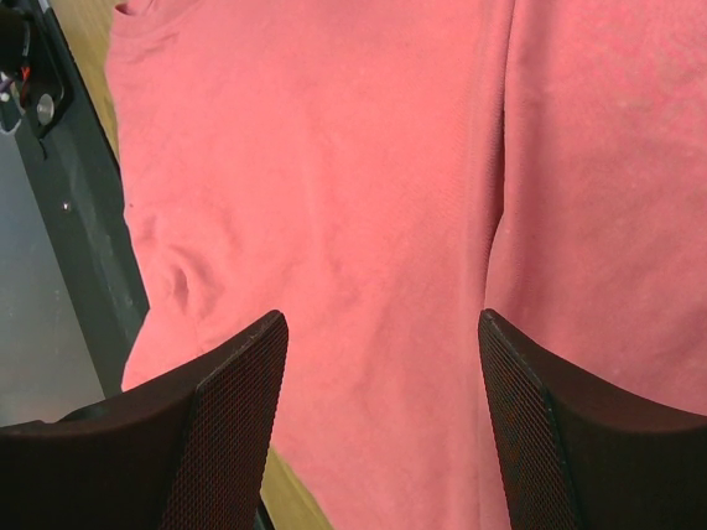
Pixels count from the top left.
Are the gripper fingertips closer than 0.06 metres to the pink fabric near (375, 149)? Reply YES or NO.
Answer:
NO
